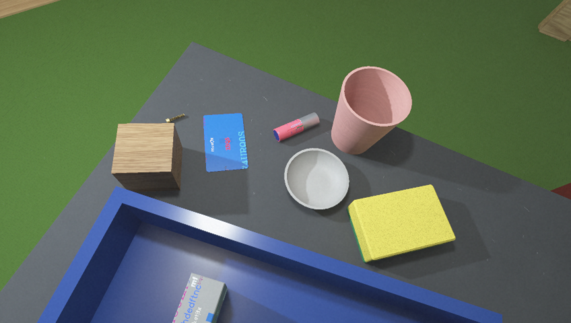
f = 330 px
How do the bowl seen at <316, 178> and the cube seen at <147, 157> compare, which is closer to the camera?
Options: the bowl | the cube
the cube
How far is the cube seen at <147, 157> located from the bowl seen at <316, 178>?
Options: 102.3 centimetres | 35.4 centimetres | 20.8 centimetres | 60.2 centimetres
20.8 centimetres
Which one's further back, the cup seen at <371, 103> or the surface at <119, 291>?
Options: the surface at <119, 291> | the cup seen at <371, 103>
the cup seen at <371, 103>
